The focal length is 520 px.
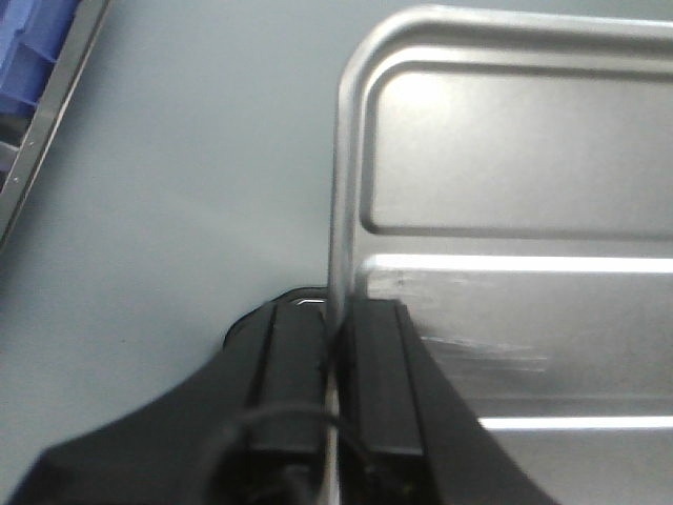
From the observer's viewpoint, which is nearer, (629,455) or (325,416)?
(325,416)

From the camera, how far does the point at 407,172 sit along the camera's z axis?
0.14 metres

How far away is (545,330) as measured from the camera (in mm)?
144

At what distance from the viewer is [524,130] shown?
0.14 m

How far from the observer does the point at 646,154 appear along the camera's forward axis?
0.14 metres

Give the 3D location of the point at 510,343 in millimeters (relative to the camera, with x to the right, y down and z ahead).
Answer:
(52, 32, 144)

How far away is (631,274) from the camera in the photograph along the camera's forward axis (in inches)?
5.64

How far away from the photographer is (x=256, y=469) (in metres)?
0.07

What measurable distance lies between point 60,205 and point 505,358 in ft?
3.08

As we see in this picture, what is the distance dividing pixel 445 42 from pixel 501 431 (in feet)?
0.34

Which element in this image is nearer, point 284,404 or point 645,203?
point 284,404

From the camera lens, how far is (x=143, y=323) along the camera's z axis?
3.139 ft

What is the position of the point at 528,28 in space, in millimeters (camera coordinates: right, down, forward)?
(48, -46, 122)

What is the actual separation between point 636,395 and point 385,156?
0.10 m

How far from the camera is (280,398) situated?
0.08 m

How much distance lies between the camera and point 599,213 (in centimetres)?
14.1

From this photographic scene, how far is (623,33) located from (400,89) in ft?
0.17

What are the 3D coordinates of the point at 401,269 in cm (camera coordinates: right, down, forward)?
(2.1, 1.1, 13.9)

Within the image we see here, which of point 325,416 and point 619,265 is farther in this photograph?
point 619,265

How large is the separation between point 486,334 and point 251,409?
8.8 cm

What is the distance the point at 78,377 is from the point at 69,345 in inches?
2.42
